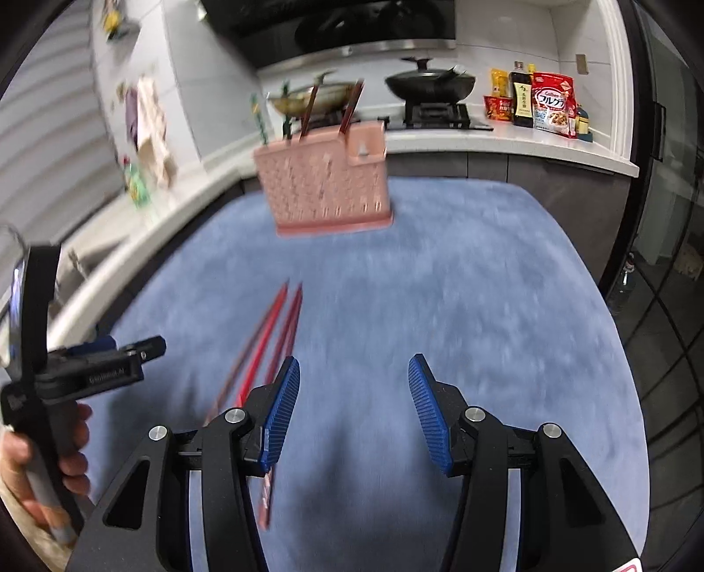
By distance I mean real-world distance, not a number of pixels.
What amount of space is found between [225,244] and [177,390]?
0.283m

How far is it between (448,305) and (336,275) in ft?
0.436

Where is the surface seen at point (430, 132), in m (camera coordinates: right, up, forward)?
(0.210, 0.448, 0.630)

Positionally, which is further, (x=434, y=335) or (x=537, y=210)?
(x=537, y=210)

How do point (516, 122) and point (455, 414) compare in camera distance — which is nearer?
point (455, 414)

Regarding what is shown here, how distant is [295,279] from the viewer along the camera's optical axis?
1.071 ft

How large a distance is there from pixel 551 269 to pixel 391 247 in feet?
0.683

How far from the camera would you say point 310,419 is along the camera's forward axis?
0.196m

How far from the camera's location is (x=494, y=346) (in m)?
0.213

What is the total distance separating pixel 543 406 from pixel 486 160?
667 millimetres

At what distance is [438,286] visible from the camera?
28.0cm

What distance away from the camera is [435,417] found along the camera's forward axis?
0.258 ft

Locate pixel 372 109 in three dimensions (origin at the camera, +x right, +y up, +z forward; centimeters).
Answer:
(8.2, 83.9, 101.9)

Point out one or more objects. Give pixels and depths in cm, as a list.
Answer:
- pink holder (325, 189): 35.5 cm

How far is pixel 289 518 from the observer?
0.452 ft

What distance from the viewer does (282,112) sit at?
2.572 ft

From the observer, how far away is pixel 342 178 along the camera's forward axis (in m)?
0.341

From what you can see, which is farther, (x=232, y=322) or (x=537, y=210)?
(x=537, y=210)
